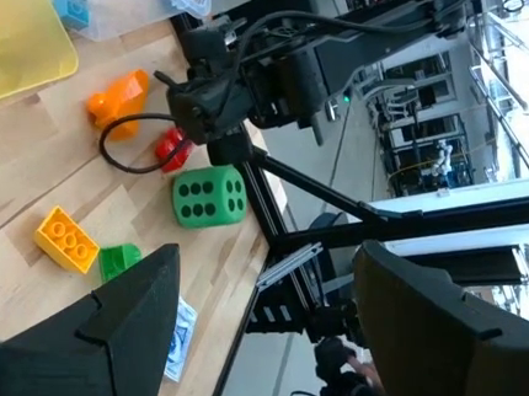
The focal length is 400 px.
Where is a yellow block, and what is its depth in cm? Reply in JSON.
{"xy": [63, 240], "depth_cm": 36.6}
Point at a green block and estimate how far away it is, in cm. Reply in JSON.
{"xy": [208, 198], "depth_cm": 52.5}
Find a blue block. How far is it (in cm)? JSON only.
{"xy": [71, 10], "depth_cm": 40.6}
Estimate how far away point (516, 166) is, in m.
4.652
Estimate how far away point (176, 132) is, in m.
0.560
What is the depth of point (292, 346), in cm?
271.5
